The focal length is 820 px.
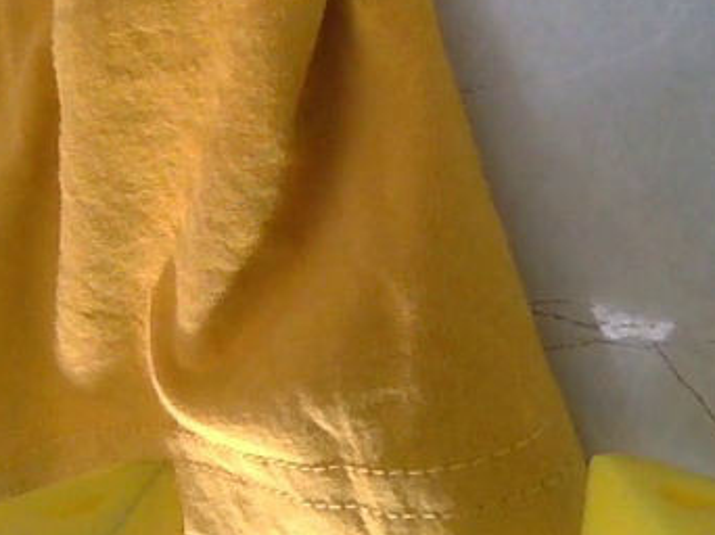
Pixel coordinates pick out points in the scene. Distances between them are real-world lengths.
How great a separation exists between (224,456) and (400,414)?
0.043 m

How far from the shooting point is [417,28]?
0.095 m

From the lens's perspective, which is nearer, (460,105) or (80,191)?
(460,105)

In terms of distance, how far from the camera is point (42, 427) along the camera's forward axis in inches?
6.07

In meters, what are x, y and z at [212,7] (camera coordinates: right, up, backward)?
(-0.018, 0.033, -0.100)

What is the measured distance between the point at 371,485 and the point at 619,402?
0.109 ft

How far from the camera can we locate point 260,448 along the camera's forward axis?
0.393ft

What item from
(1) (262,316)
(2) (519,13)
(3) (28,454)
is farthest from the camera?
(3) (28,454)

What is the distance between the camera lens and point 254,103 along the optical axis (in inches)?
4.04

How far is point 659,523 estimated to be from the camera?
0.243 ft

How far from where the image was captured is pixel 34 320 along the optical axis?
14.8 cm

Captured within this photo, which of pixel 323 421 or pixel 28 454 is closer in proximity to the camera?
pixel 323 421

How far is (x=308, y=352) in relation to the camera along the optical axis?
0.109 m

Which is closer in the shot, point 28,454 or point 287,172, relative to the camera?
point 287,172

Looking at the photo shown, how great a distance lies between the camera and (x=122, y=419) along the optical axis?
0.149 metres

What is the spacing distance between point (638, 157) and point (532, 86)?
1.5 cm

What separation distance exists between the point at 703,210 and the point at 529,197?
20mm

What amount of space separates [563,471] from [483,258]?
0.029 metres

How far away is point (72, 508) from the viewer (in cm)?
8.1

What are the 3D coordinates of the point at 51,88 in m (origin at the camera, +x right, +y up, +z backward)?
(-0.050, 0.029, -0.133)

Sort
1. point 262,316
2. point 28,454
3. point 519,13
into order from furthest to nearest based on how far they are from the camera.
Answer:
point 28,454 → point 262,316 → point 519,13

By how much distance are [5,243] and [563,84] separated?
9.8 centimetres

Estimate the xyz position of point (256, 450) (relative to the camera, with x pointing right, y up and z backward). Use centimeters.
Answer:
(-1.5, -2.6, -12.2)
